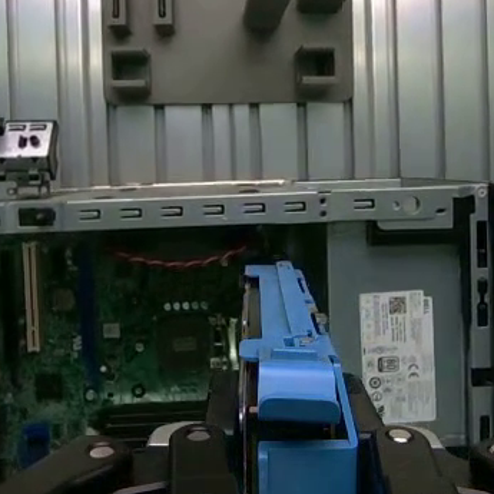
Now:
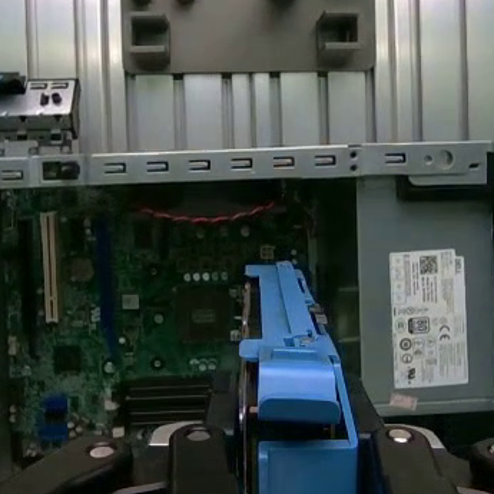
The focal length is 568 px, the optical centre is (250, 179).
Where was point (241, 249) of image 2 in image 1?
[220, 279]
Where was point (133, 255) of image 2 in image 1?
[114, 284]
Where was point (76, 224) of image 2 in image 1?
[58, 253]
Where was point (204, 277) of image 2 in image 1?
[184, 306]
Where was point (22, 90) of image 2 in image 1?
[0, 132]
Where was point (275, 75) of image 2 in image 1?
[254, 105]
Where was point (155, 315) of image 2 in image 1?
[136, 344]
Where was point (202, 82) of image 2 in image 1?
[183, 112]
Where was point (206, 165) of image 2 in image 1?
[179, 211]
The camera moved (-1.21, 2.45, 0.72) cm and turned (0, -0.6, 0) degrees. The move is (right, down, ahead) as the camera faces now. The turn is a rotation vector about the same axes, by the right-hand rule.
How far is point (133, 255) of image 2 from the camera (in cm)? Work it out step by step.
Same point in image 1: (114, 284)
Lens distortion: small
With the camera's turn undone = (114, 284) rotated by (0, 0.6, 0) degrees = (120, 284)
Disparity in y = 284 − 255 = 29 px
Pixels from centre = 284 − 179 = 105 px
Depth = (focal length × move down − pixels from centre × move ahead) / disparity = (568 × 2.45 − 105 × 0.72) / 29 = (1391.6 − 75.6) / 29 = 1316 / 29 = 45.4 cm
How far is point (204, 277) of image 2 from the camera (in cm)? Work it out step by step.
Same point in image 1: (184, 306)
Lens distortion: small
With the camera's turn undone = (184, 306) rotated by (0, 0.6, 0) degrees = (190, 306)
Disparity in y = 306 − 277 = 29 px
Pixels from centre = 306 − 179 = 127 px
Depth = (focal length × move down − pixels from centre × move ahead) / disparity = (568 × 2.45 − 127 × 0.72) / 29 = (1391.6 − 91.44) / 29 = 1300.16 / 29 = 44.8 cm
